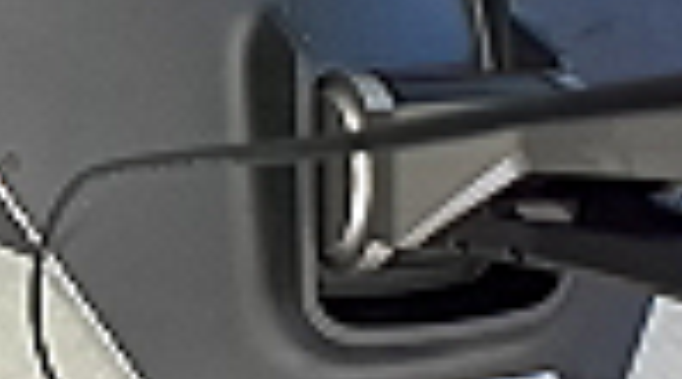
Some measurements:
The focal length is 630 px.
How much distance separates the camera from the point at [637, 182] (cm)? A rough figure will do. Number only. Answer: 25
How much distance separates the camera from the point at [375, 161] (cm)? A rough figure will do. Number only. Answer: 35
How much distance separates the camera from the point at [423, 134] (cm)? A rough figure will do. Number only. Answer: 18
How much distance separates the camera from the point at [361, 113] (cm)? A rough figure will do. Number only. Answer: 35
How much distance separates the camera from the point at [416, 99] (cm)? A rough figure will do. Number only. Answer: 36
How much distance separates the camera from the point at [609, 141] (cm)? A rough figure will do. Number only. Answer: 20
